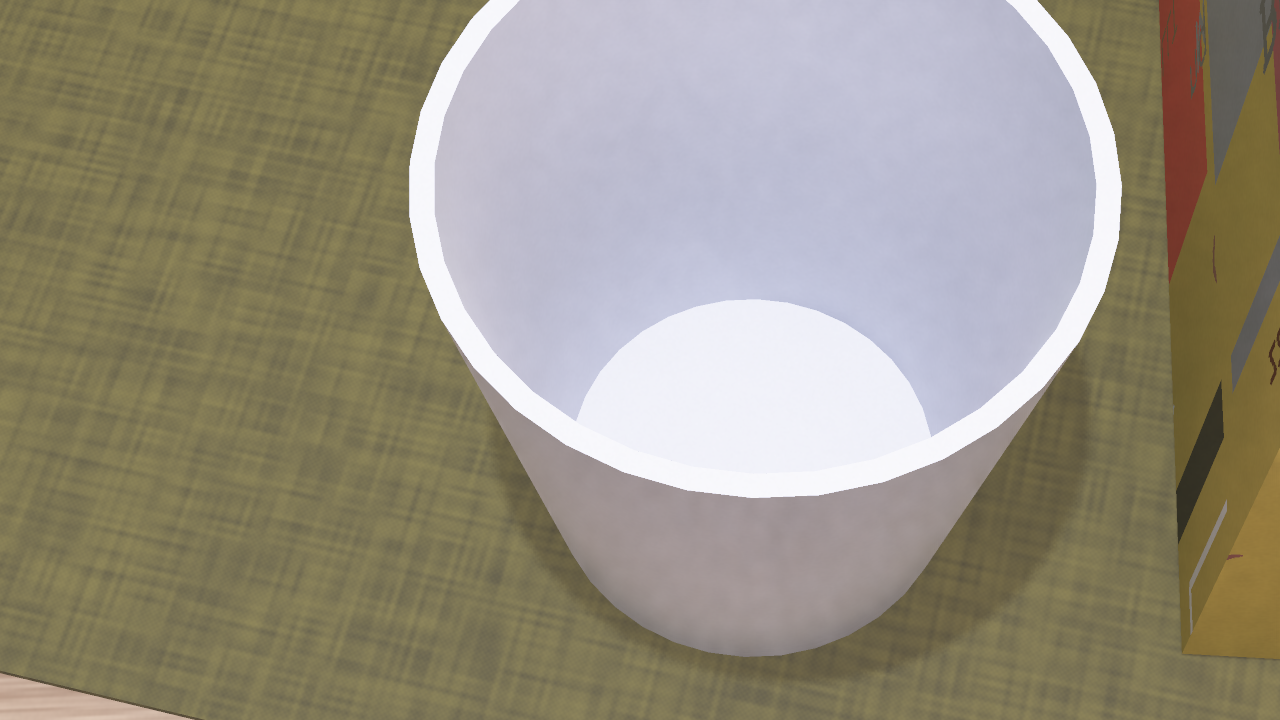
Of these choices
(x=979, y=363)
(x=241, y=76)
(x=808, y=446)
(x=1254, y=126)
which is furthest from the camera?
(x=241, y=76)

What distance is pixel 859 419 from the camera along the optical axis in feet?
1.216

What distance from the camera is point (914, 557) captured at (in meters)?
0.330

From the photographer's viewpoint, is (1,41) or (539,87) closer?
(539,87)

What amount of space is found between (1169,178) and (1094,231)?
0.330 feet

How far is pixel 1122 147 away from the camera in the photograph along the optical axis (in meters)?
0.397

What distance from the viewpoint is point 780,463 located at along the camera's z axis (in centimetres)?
36.8

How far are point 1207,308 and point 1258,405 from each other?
1.64 inches

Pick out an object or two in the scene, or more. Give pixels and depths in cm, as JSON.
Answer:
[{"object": "cup", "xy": [762, 281], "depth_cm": 37.7}]

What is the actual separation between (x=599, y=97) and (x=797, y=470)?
0.067 metres

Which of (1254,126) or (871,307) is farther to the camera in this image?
(871,307)

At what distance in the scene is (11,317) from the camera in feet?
1.268

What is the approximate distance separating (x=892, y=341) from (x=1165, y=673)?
0.207 feet

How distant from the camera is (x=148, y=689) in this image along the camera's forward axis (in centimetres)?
35.7

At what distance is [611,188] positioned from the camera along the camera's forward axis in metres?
0.350

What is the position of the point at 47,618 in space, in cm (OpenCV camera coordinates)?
(-8.7, 3.8, 36.3)

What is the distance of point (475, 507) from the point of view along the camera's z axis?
0.370 metres

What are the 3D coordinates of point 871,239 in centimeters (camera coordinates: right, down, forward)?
(3.4, -1.8, 36.0)
